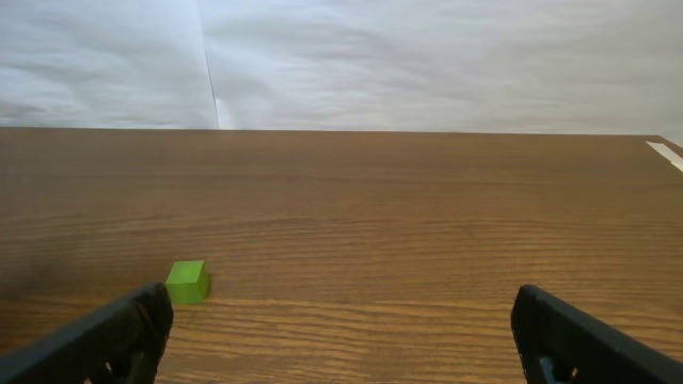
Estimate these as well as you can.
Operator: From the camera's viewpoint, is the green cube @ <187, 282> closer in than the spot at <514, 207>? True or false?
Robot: True.
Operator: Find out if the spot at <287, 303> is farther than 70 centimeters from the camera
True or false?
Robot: False.
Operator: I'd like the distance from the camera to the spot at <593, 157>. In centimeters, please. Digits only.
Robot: 55.4
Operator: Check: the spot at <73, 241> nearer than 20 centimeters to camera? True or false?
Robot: False.
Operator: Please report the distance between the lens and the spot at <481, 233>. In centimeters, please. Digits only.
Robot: 39.3
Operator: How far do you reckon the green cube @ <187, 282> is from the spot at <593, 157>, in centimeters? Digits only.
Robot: 61.0
